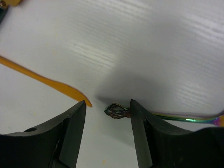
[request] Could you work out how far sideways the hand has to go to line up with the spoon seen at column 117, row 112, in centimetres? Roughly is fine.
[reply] 1 centimeter right.
